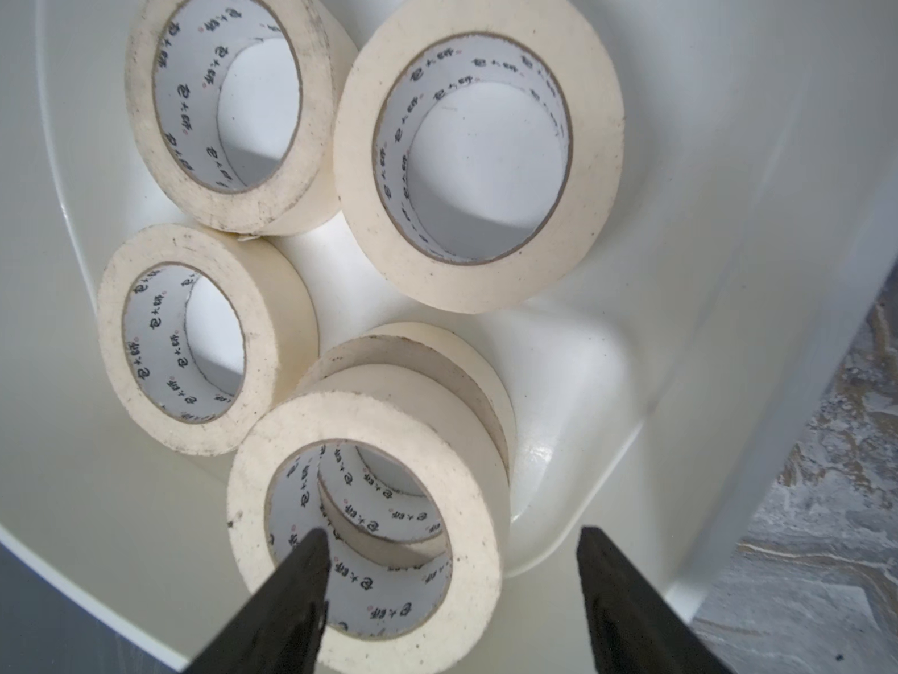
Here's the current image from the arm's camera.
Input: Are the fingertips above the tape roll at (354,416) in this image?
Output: No.
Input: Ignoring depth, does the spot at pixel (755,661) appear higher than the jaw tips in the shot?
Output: No.
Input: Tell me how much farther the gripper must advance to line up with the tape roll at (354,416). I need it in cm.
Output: 5.1 cm.
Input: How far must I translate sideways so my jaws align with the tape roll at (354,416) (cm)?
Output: 3.9 cm left.
